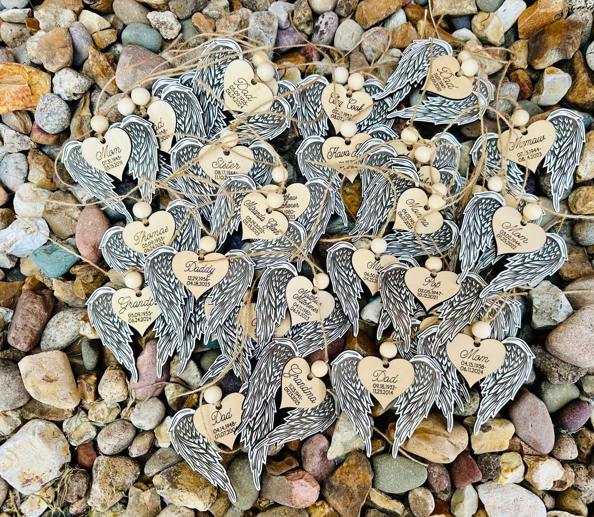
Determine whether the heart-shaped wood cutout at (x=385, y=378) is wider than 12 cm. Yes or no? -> No
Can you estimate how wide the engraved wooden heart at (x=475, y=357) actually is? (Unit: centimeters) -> 5.3 cm
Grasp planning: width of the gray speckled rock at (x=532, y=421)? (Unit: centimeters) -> 3.3 cm
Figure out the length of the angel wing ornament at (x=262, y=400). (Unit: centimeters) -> 13.4 cm
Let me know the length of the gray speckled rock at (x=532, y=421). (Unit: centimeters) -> 6.2 cm
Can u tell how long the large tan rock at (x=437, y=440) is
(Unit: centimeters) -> 7.0 cm
